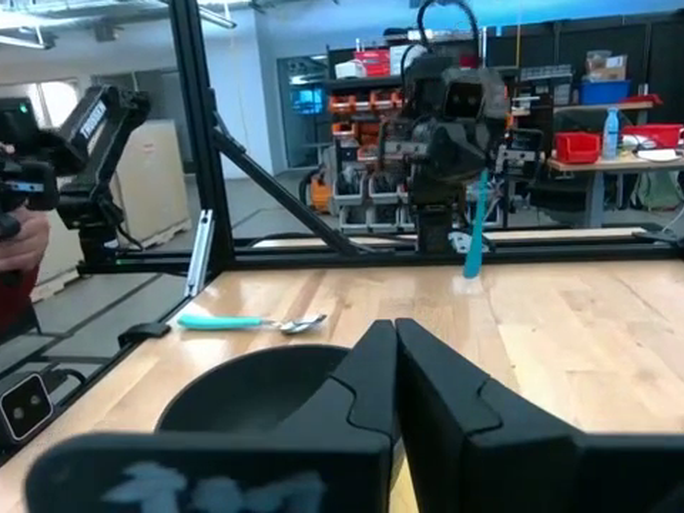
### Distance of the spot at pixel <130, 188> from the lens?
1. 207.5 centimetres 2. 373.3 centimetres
2

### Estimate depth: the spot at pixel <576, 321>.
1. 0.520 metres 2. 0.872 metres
1

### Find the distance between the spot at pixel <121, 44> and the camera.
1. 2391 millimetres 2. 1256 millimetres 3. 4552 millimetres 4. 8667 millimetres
3

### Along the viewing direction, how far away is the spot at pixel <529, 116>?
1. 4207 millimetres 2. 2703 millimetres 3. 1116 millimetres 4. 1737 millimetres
2

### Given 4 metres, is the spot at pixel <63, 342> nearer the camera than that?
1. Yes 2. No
1

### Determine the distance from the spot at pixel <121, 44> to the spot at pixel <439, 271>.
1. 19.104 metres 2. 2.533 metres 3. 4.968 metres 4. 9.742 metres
3

